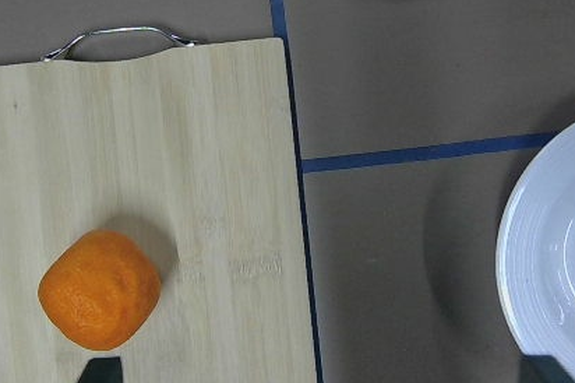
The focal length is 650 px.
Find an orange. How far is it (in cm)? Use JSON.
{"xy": [99, 287], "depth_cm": 41.1}
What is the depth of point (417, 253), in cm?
47.2
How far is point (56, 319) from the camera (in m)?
0.412
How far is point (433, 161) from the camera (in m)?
0.470
